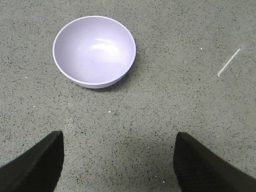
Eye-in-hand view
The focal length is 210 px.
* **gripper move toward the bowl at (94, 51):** 0.045 metres left, 0.007 metres up, 0.293 metres forward
